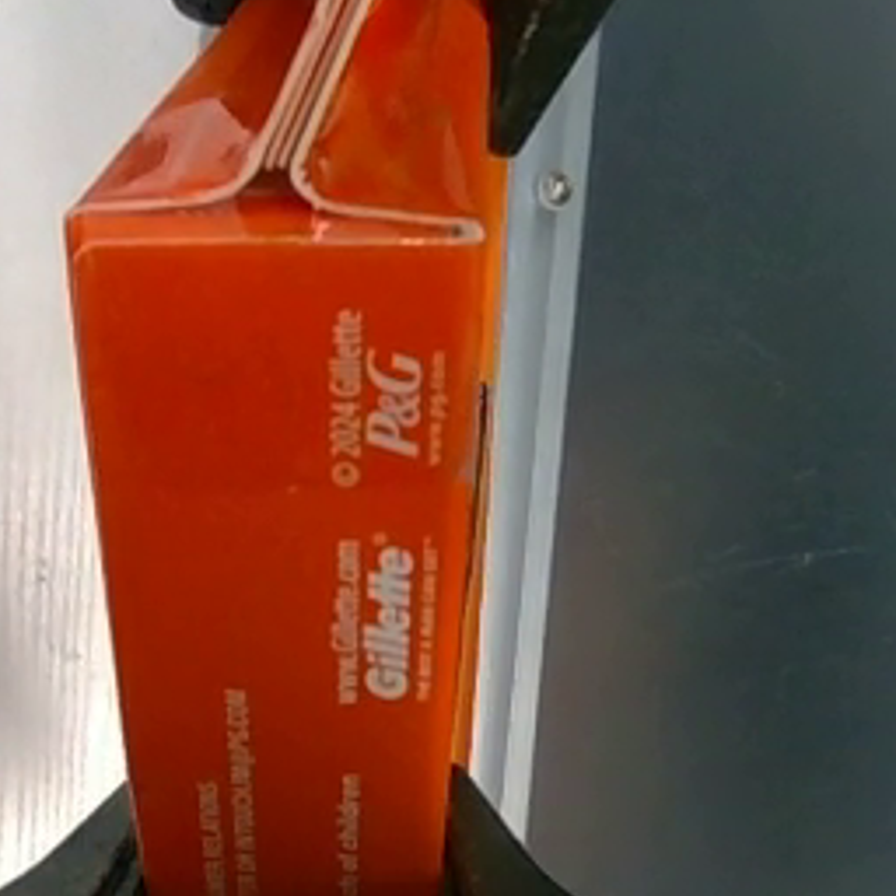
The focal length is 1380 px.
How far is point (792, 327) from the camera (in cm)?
47.6
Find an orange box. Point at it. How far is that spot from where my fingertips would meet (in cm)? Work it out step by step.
Where the fingertips would meet: pixel (313, 783), depth ≈ 14.9 cm
Orange box: pixel (285, 330), depth ≈ 8.0 cm
Ahead = object depth - fingertip depth = 8.0 - 14.9 = -6.9 cm
Right of the fingertips ≈ 0.1 cm
Down from the fingertips ≈ -3.4 cm
Total distance = √(ahead² + right² + down²) = √((-6.9)² + 0.1² + (-3.4)²) = 7.7 cm
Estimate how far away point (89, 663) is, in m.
0.365
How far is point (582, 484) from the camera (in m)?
0.438
